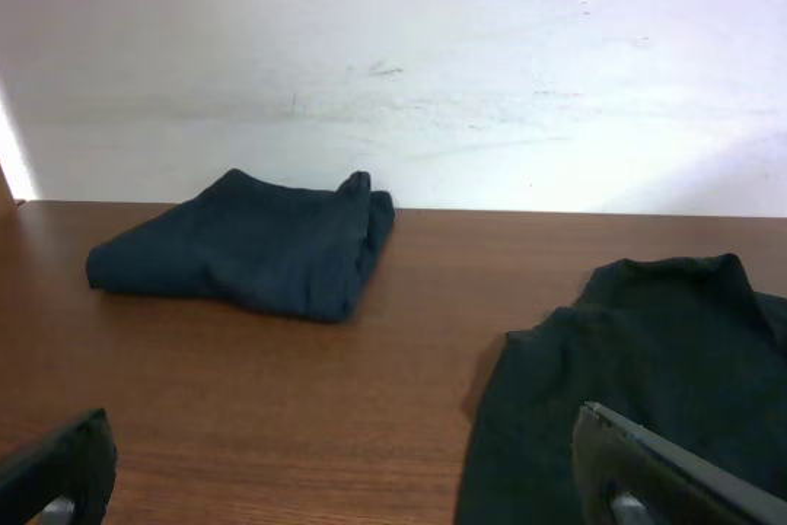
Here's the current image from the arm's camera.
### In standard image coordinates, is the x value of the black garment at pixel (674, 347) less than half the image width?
No

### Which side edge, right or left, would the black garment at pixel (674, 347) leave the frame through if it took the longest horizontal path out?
Left

